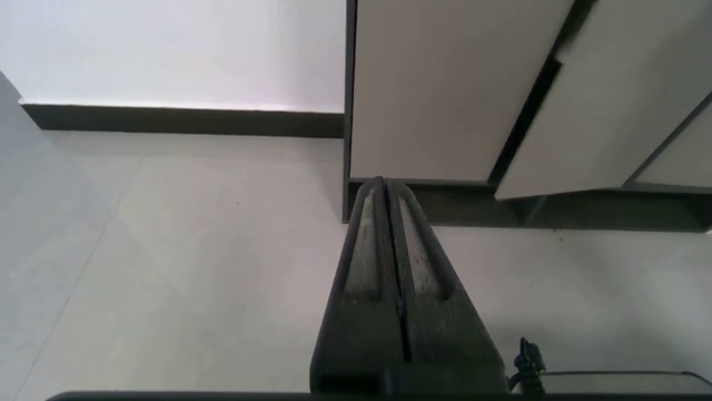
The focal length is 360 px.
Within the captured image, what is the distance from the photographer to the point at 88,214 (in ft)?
1.826

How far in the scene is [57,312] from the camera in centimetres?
45.8

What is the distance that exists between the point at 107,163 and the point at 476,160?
611mm

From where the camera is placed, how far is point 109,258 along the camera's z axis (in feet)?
1.678

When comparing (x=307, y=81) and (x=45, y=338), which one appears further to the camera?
(x=307, y=81)

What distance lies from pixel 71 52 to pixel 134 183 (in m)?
0.220

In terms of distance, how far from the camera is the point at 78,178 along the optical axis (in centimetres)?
59.9

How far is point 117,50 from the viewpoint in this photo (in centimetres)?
56.3

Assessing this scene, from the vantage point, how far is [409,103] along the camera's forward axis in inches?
15.73

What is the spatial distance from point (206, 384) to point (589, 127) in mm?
549

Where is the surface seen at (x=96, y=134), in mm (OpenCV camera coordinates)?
(-489, -134, 668)

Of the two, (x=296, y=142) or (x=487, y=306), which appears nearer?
(x=487, y=306)

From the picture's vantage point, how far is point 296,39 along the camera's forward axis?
559mm

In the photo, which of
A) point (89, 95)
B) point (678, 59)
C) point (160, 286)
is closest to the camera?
point (678, 59)

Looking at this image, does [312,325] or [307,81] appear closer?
[312,325]

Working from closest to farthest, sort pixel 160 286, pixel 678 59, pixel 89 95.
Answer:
pixel 678 59, pixel 160 286, pixel 89 95

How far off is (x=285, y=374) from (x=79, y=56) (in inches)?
22.88

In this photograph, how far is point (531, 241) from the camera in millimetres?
588

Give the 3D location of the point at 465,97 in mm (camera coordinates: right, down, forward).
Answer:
(118, -119, 397)

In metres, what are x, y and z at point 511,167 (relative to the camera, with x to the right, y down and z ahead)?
(0.206, -0.051, 0.489)

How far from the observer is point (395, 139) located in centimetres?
43.8

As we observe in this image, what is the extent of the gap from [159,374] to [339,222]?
314mm

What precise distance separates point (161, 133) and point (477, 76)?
57.7cm
